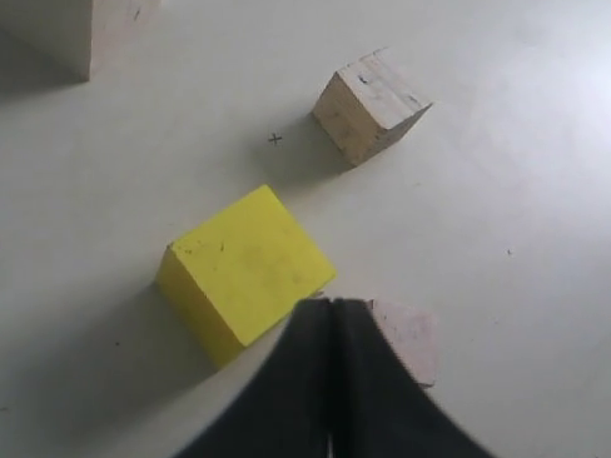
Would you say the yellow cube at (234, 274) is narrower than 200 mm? yes
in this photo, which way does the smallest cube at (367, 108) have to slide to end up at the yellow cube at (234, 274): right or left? left
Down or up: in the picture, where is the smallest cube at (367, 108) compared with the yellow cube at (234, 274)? up
